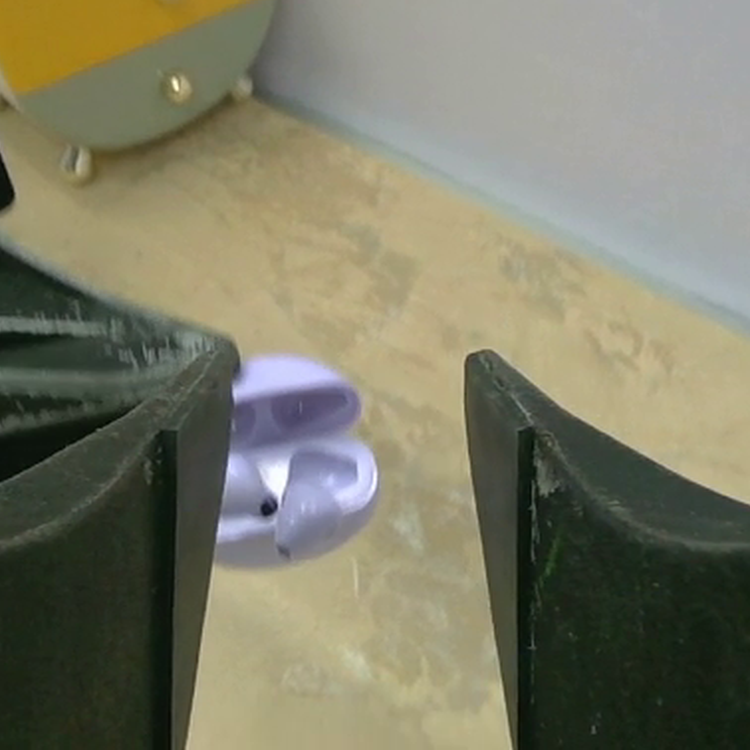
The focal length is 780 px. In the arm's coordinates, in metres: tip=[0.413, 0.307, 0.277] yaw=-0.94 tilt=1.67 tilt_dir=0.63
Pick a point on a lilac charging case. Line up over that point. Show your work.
Lilac charging case: pixel (298, 497)
Spot straight below the gripper: (342, 490)
Gap right in the picture ≈ -0.010 m
Gap up in the picture ≈ -0.004 m
Picture right, in the arm's axes = (cos(yaw), sin(yaw)) = (cos(-0.94), sin(-0.94)) = (0.590, -0.808)
Picture up, in the arm's axes = (-sin(yaw), cos(yaw)) = (0.808, 0.590)
Move = gap right × picture right + gap up × picture up = -0.010 × (0.590, -0.808) + (-0.004) × (0.808, 0.590) = (-0.009, 0.006) m
New position = tip + move = (0.413, 0.307) + (-0.009, 0.006) = (0.404, 0.313) m
Length of the move = √((-0.009)² + 0.006²) = 0.011 m
Already lined up (within 0.02 m)? 0.011 < 0.02, so yes
